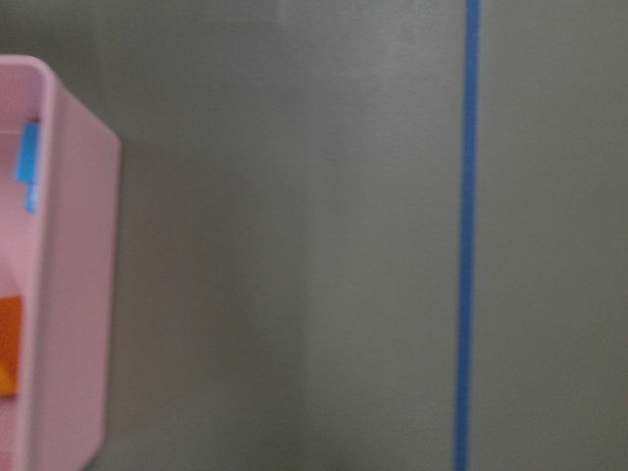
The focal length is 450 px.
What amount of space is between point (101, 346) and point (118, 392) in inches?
1.50

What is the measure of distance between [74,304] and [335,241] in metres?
0.166

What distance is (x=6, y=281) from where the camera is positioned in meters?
0.316

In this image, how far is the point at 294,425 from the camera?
312mm

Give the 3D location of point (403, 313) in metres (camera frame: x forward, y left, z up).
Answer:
(0.316, -0.062, -0.055)

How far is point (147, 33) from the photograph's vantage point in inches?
12.91

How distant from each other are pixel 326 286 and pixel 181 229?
11.0 centimetres

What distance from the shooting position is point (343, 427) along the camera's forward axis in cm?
31.2

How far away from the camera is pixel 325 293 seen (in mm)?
317

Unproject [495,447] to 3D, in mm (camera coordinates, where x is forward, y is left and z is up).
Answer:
(311, -123, -147)

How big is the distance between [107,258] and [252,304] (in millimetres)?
101

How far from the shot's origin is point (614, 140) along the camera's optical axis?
0.321 m

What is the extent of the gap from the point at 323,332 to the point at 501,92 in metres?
0.212

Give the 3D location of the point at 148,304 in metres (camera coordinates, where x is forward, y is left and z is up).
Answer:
(0.317, 0.116, -0.049)

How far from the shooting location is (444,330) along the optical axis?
12.40 inches

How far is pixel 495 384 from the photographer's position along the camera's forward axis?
0.313 meters

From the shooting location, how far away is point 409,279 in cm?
31.7

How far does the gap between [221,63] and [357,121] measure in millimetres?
107
